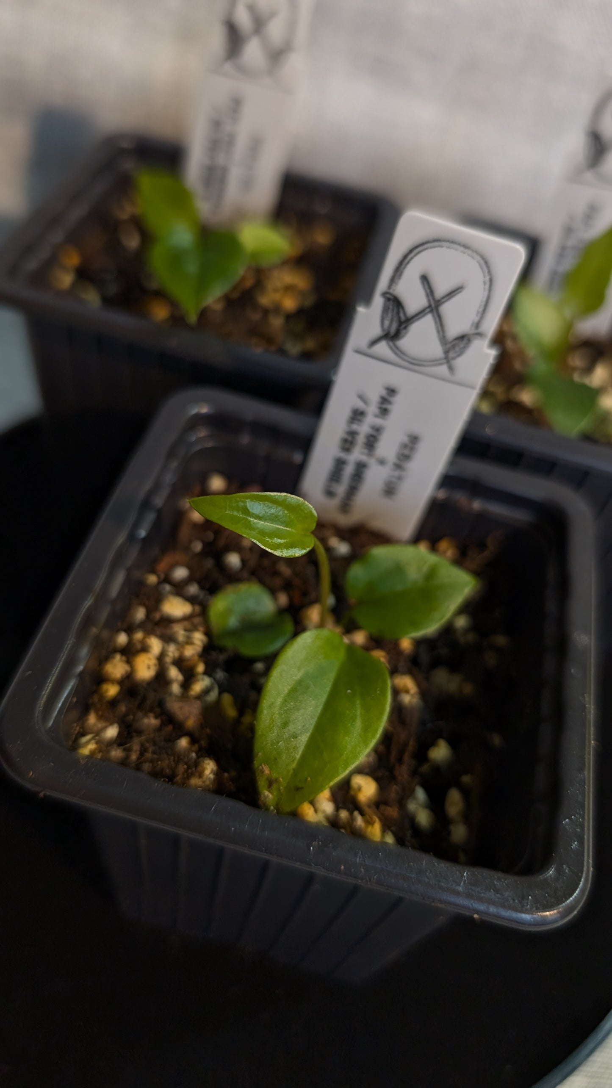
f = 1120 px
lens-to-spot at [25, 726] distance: 0.134 meters
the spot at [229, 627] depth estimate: 0.163 meters
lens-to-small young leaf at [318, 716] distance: 0.139 meters
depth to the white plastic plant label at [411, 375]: 0.157 meters
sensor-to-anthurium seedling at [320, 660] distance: 0.143 meters
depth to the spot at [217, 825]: 0.129 meters
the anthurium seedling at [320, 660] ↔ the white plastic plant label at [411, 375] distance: 0.043 meters
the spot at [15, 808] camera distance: 0.162 meters
